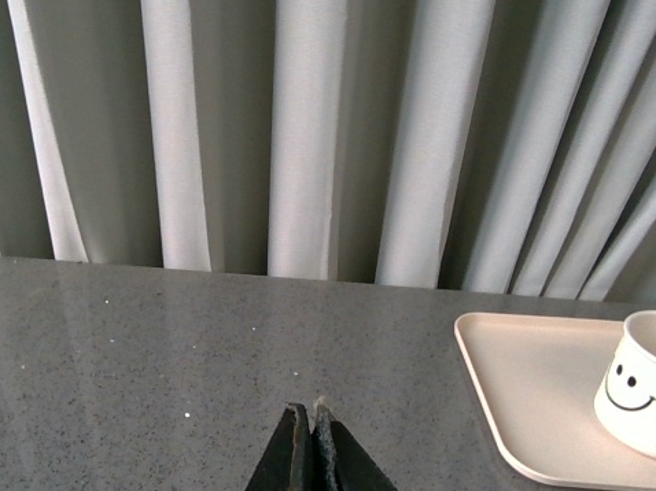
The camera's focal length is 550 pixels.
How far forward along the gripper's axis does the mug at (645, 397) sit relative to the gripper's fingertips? 0.236 meters
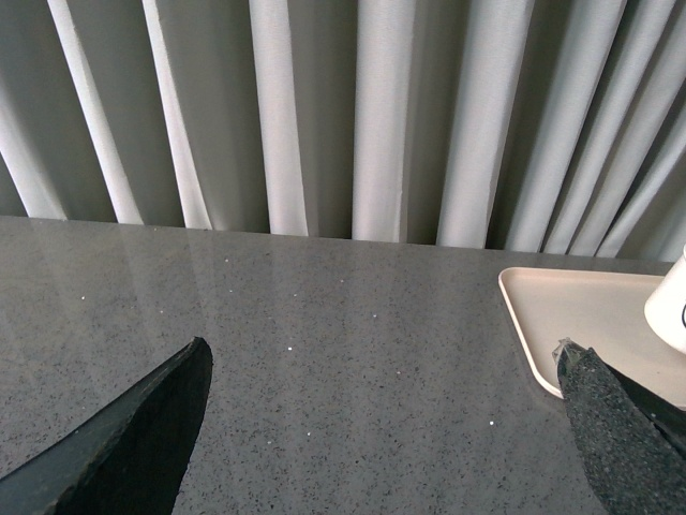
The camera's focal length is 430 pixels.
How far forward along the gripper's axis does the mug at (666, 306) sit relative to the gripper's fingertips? 0.244 meters
